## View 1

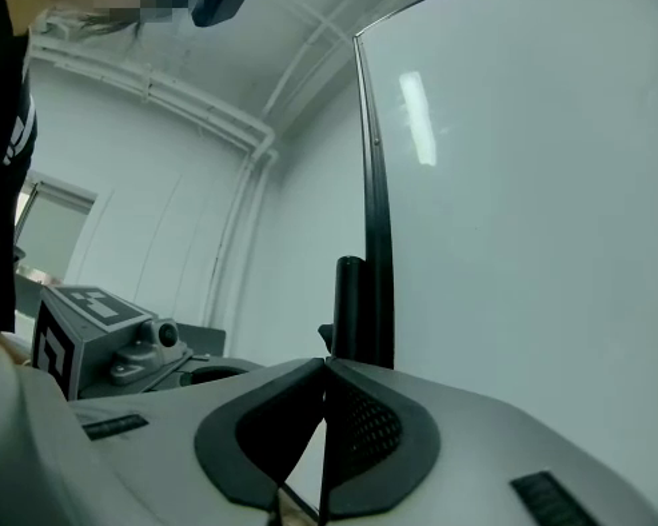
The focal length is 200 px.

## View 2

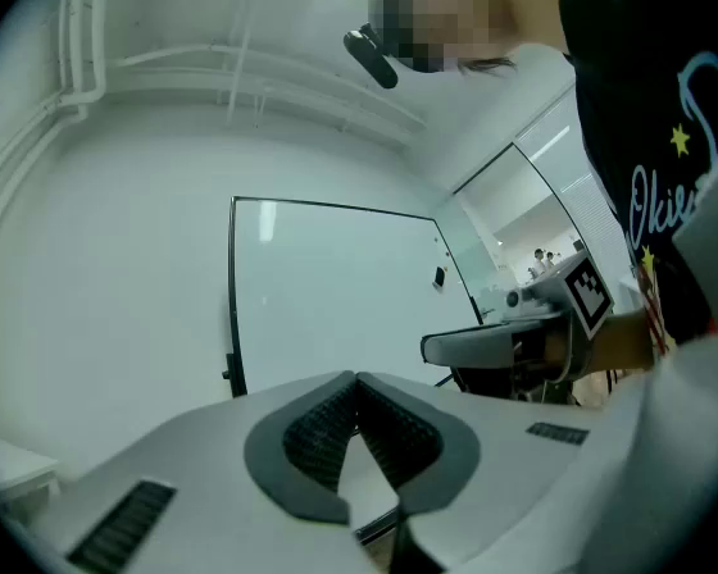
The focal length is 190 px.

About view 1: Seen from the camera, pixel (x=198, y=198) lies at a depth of one hundred thirty-one centimetres.
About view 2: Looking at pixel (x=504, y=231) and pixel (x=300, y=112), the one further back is pixel (x=504, y=231).
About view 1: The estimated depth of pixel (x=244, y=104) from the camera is one hundred sixty-one centimetres.
